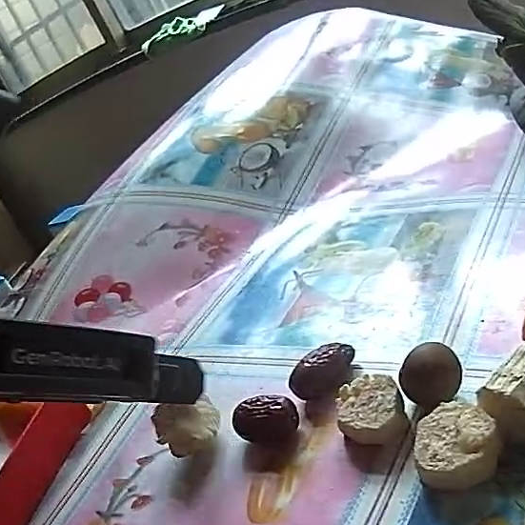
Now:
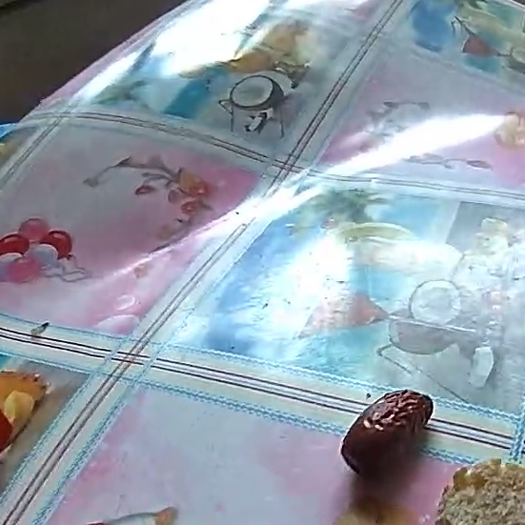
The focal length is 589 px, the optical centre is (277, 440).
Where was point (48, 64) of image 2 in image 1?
[114, 143]
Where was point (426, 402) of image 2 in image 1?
[346, 348]
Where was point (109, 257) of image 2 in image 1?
[157, 296]
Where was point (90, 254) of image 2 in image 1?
[144, 296]
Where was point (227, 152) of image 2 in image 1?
[239, 208]
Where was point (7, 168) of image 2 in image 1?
[78, 240]
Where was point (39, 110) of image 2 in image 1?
[99, 192]
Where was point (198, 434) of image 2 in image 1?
[209, 395]
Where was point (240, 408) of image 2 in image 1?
[236, 375]
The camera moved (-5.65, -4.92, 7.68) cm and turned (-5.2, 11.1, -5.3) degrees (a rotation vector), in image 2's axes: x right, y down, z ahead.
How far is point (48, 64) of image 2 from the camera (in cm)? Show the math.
In image 1: (114, 143)
Lens distortion: too large to triangulate
Depth ≈ 128.4 cm
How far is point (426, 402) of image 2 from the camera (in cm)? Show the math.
In image 1: (346, 348)
Lens distortion: small
Corrected for the turn = (346, 348) rotated by (5.2, -11.1, 5.3) degrees = (243, 294)
Disparity in x = 243 - 426 = -183 px
Pixels from centre = 243 - 277 = -34 px
Depth = (focal length · move right - pixels from centre · move ahead) / disparity = (589 · (-5.65) - (-34) · 7.68) / (-183) = (-3327.85 - (-261.12)) / (-183) = -3066.73 / (-183) = 16.8 cm
